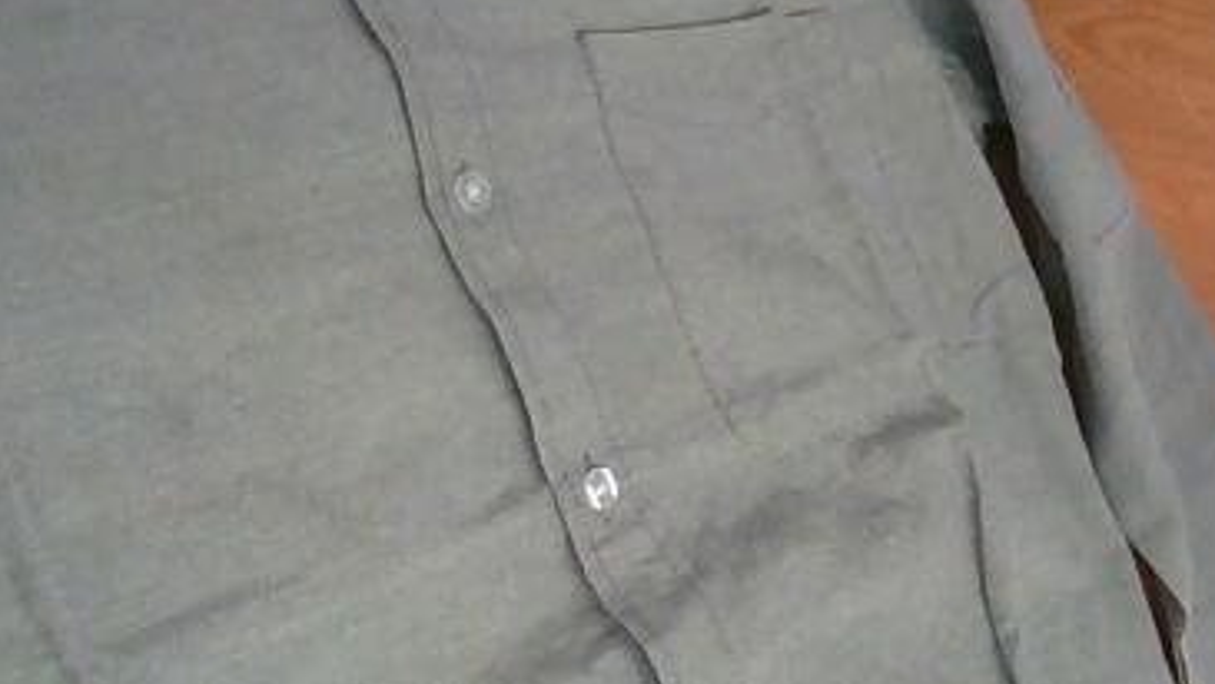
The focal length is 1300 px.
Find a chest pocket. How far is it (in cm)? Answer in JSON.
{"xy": [731, 121], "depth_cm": 41.9}
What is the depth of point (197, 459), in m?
0.296
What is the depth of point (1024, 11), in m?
0.470
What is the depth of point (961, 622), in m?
0.418
